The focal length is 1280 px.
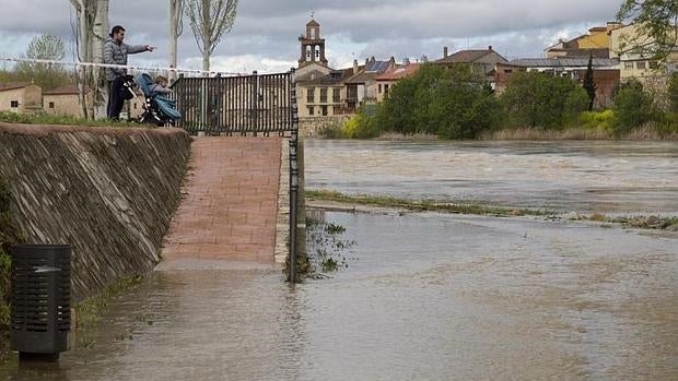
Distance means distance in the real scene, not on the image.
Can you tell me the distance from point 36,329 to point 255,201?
324 inches

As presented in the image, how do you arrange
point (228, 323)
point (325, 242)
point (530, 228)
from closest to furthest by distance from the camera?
point (228, 323), point (325, 242), point (530, 228)

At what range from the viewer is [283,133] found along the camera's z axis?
22531 mm

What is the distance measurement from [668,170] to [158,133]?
36.2 metres

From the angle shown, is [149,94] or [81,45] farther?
[81,45]

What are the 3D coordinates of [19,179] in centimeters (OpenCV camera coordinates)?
(-267, -9, 1066)

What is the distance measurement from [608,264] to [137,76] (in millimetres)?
9610

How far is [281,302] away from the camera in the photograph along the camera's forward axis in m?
11.9

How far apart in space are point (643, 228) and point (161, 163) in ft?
31.1

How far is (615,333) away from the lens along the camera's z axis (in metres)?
10.5

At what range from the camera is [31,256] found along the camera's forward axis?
27.7 ft

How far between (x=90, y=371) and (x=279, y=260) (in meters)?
5.97

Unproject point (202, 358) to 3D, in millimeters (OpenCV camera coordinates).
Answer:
(-974, 1205, 9133)

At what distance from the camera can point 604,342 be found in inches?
396

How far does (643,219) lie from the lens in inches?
964

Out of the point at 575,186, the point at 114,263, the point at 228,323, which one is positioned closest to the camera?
the point at 228,323

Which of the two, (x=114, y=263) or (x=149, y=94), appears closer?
(x=114, y=263)

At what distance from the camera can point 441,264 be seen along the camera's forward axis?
618 inches

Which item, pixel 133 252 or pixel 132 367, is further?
pixel 133 252

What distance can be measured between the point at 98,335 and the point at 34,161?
223 cm

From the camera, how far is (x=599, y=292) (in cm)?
1314

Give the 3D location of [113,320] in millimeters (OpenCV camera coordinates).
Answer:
(-1886, 1087, 10656)

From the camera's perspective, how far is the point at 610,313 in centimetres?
1161
